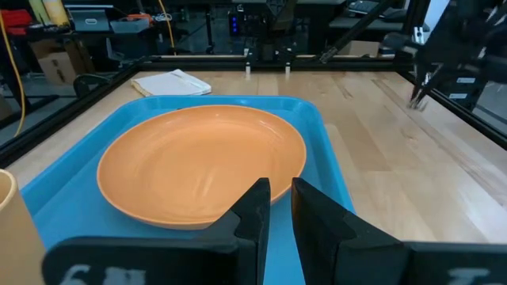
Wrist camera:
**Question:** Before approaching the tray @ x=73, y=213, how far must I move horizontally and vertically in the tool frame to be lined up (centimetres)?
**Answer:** You'd move 21.2 cm left and 11.1 cm down.

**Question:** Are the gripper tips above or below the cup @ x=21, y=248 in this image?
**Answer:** The gripper tips appear above the cup @ x=21, y=248 in the image.

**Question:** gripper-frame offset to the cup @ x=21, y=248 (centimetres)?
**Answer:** You'd move 15.5 cm left, 5.8 cm down and 2.9 cm forward.

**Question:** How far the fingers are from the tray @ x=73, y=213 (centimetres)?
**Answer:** About 27.7 cm.

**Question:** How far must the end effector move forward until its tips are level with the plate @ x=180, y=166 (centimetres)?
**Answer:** About 21.9 cm.

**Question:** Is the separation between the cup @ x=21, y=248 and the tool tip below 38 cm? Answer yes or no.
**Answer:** Yes.

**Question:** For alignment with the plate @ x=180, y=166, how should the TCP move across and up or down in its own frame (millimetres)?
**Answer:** Shift 113 mm left and 90 mm down.

